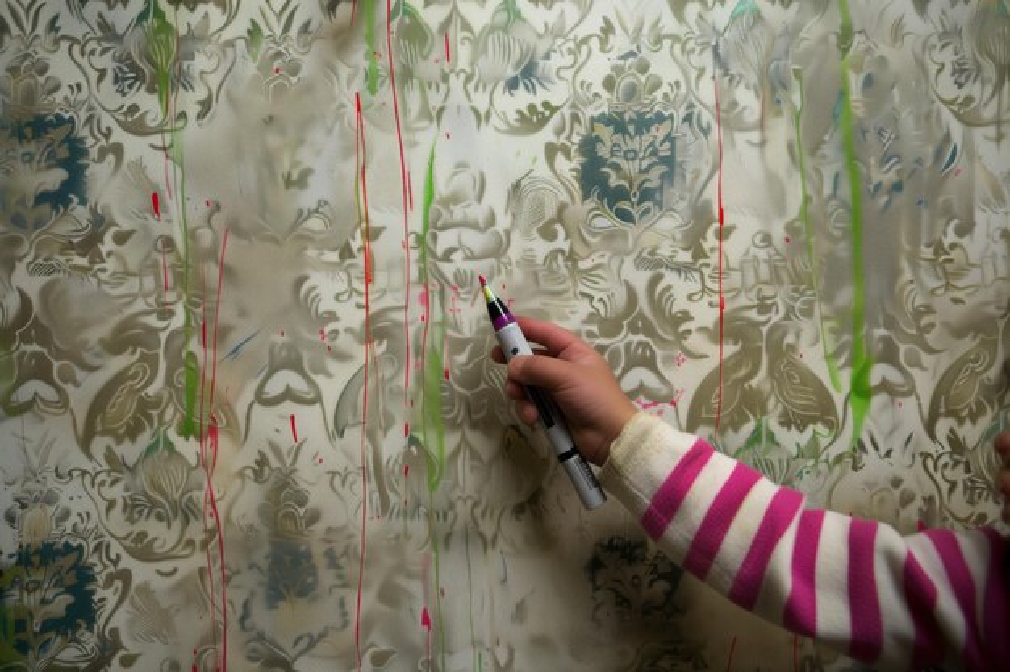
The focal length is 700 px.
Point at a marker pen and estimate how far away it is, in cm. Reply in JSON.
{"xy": [544, 405], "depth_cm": 38.5}
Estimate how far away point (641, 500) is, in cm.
35.7
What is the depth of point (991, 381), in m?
0.428
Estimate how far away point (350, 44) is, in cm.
41.1
